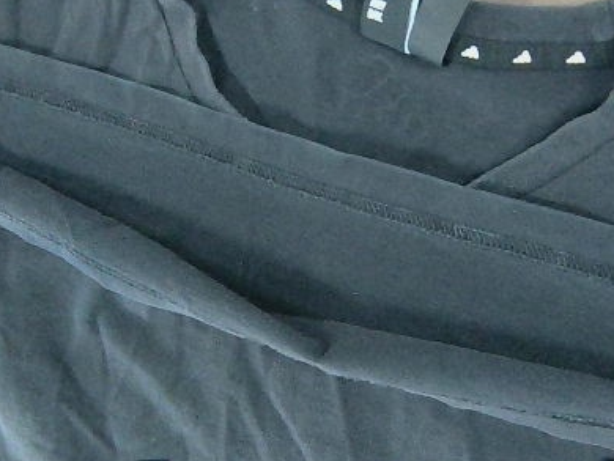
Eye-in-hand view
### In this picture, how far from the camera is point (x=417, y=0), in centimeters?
25.1 centimeters

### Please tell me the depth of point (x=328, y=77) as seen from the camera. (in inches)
11.2 inches

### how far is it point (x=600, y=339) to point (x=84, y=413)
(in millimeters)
236 millimeters

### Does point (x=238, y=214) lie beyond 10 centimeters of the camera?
yes

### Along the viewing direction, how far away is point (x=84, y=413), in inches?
13.9 inches

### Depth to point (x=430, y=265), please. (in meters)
0.275 meters

